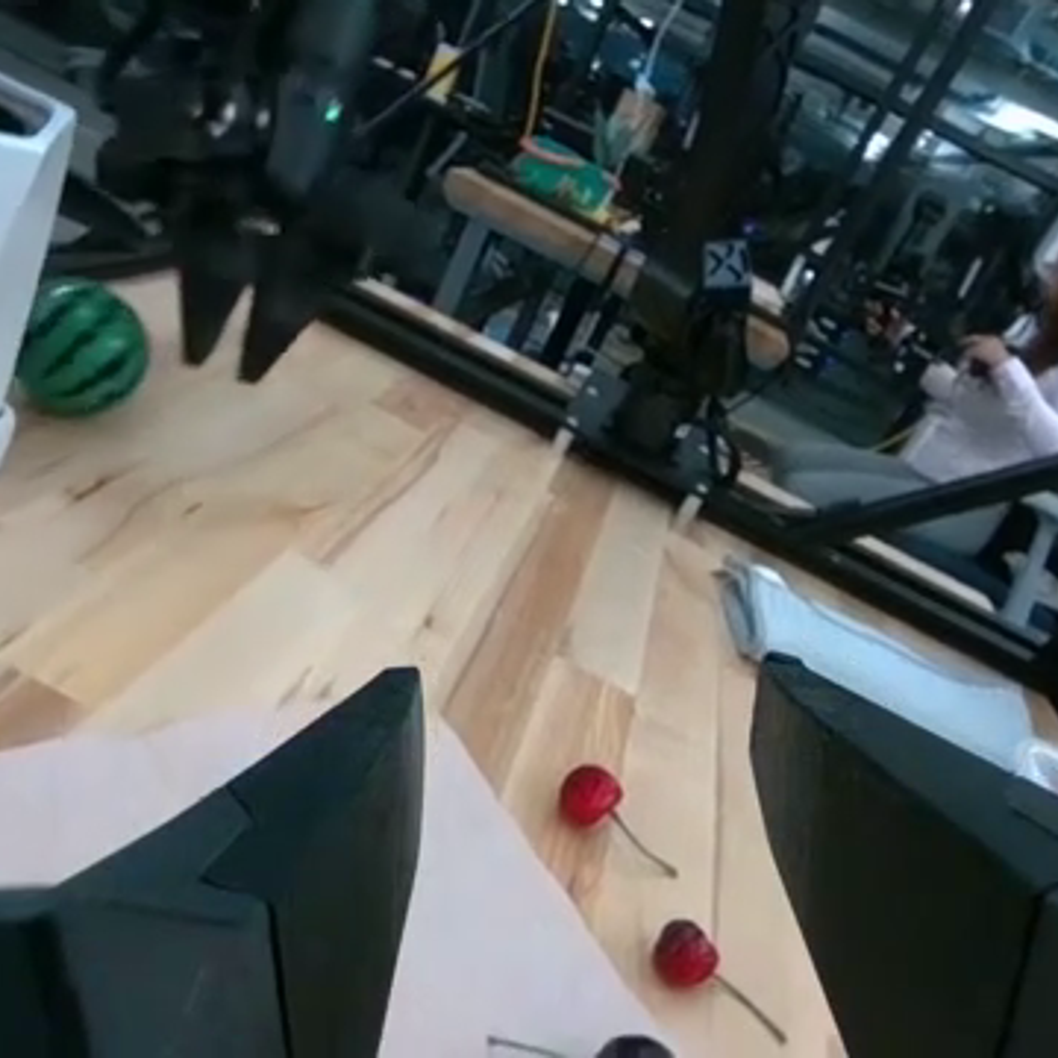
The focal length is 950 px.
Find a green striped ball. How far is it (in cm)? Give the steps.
Position in the image: (83, 362)
Opposite edges: (70, 415), (102, 287)
Apparent size = sqrt((102 - 70)^2 + (415 - 287)^2) = 132 px
Physical size ≈ 6.1 cm
Distance = focal length * physical size / apparent size = 950 * 6.1 / 132 = 43.9 cm
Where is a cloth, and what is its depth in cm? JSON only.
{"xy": [971, 709], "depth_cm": 57.5}
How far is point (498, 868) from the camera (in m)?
0.32
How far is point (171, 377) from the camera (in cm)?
53.8
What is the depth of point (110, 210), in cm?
61.8
